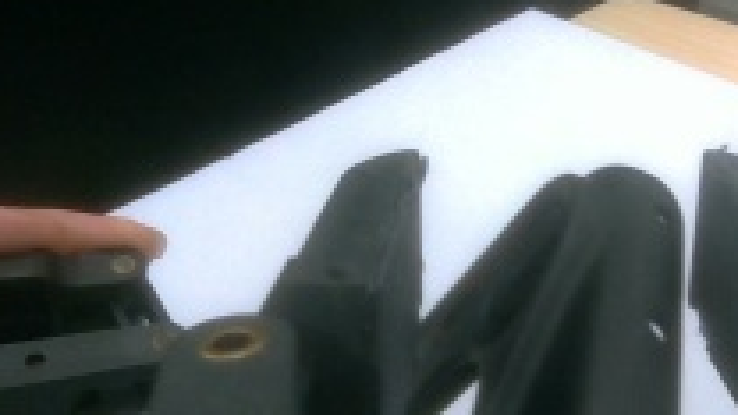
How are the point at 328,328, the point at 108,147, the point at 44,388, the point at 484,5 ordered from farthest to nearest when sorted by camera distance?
the point at 484,5
the point at 108,147
the point at 44,388
the point at 328,328

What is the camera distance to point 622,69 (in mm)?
458

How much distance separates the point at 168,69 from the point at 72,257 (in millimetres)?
975

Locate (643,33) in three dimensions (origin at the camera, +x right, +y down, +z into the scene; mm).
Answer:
(198, -125, 527)

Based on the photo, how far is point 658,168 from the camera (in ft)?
1.226

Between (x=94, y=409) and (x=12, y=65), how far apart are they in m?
0.896

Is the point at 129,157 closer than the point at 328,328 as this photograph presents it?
No

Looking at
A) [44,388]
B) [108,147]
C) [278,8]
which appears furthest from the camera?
[278,8]

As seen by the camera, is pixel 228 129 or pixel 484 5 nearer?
pixel 228 129

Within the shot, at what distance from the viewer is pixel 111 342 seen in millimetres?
165

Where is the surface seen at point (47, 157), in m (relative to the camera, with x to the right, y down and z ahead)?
(-0.390, -0.064, 1.022)

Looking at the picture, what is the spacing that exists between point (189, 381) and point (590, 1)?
65.17 inches

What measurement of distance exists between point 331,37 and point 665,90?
90.5cm

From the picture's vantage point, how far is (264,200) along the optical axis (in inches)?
16.85

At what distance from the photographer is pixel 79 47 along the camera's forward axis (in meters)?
1.011

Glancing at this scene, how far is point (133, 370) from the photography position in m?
0.162

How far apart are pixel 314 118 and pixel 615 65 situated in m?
0.191

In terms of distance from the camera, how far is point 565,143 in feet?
1.338

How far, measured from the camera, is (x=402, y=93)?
1.602ft

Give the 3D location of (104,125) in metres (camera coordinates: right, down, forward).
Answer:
(-0.338, -0.108, 1.064)

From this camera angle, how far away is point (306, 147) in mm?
464

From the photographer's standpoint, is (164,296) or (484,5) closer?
(164,296)
